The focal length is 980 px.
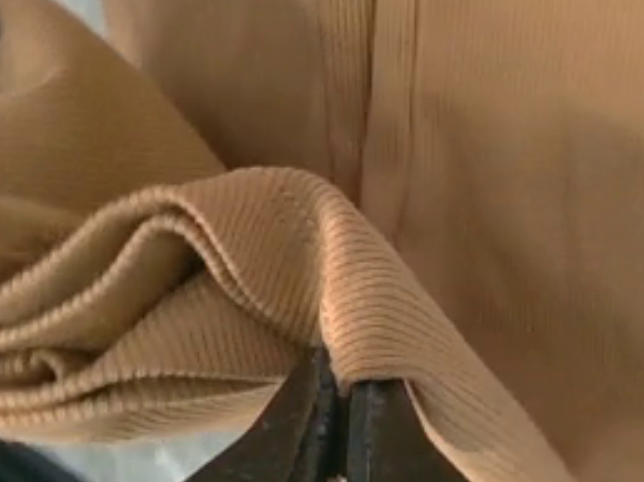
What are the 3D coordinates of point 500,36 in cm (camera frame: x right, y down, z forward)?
(3.5, -4.0, 19.0)

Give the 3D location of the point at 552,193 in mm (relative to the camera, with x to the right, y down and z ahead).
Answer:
(47, -10, 196)

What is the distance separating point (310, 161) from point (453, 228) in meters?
0.039

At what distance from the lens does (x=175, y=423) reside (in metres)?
0.174

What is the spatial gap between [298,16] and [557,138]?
6.5 centimetres

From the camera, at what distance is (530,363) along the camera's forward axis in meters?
0.211

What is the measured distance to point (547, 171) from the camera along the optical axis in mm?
195

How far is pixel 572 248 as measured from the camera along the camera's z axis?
0.197 meters

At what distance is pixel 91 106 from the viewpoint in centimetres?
18.6

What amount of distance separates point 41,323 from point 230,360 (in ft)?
0.106

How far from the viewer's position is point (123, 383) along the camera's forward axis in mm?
165

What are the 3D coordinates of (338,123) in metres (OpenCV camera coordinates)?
(0.004, -0.027, 0.223)

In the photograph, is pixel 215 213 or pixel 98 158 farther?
pixel 98 158

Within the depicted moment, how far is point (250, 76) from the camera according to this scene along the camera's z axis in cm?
23.4

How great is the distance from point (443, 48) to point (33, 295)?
0.094 meters

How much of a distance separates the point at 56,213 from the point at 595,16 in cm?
10.3

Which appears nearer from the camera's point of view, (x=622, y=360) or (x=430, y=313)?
(x=430, y=313)

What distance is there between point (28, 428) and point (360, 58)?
10.2cm

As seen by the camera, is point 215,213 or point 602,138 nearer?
point 215,213

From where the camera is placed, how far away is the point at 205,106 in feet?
0.805

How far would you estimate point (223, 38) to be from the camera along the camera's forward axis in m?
0.235
